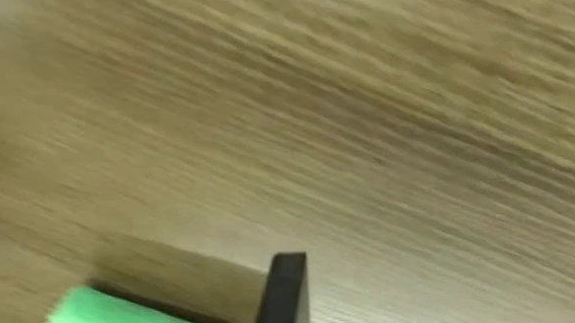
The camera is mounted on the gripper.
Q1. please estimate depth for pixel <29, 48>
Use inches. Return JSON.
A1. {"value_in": 11.4}

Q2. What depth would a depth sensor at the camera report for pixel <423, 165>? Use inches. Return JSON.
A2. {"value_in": 10.7}

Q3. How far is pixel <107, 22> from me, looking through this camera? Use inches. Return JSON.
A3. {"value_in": 11.0}

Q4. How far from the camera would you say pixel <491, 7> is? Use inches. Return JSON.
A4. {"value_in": 9.6}

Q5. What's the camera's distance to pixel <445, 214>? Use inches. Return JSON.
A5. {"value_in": 10.8}

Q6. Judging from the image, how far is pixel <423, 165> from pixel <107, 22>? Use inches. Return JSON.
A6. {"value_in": 5.0}

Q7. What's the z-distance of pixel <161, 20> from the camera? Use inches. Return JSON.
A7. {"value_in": 10.8}

